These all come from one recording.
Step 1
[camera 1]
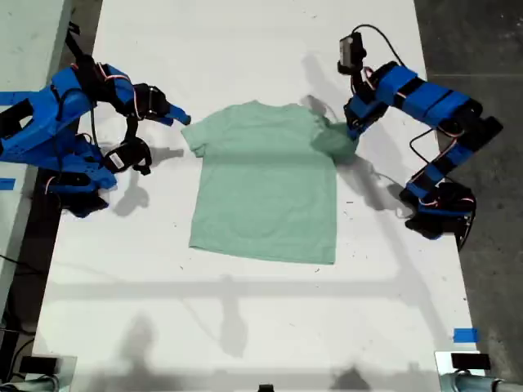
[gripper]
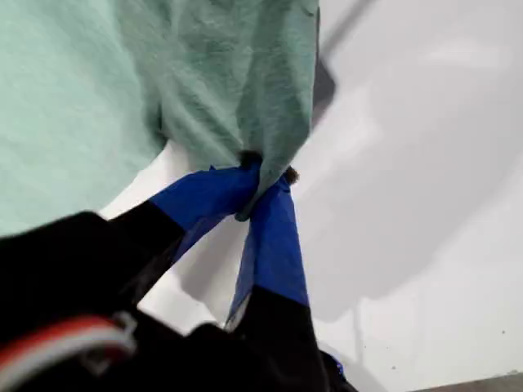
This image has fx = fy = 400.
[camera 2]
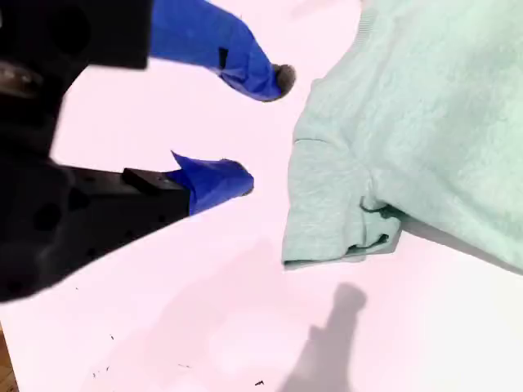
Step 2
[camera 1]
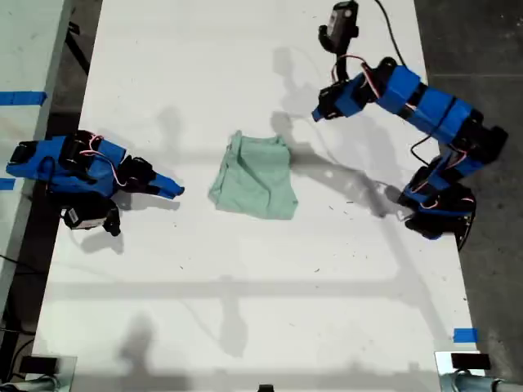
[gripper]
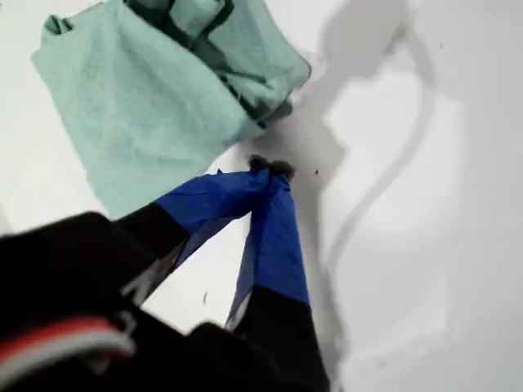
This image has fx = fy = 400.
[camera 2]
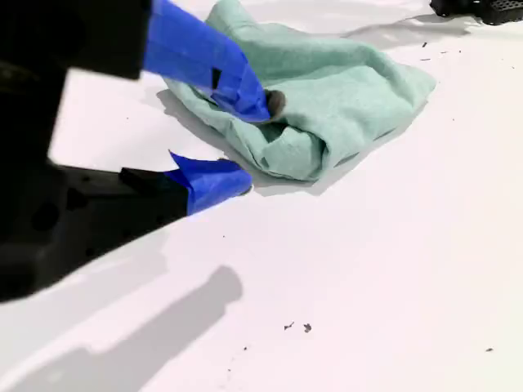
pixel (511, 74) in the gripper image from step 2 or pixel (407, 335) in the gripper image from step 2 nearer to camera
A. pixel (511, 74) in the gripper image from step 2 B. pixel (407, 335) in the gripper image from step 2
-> A.
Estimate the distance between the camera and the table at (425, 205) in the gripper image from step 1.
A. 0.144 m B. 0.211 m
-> B.
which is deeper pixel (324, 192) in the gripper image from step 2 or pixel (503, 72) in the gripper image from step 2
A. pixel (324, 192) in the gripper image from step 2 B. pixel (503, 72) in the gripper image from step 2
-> A.
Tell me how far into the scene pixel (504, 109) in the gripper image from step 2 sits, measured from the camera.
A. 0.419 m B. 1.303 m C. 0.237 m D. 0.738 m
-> C.
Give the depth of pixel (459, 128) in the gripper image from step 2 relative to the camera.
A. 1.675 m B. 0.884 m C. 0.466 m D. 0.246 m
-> D.
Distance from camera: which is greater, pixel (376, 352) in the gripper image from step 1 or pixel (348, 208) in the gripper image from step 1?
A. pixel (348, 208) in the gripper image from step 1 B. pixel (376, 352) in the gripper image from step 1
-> B.
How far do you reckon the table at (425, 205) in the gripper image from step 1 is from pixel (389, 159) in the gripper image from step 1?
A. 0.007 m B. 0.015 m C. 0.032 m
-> C.
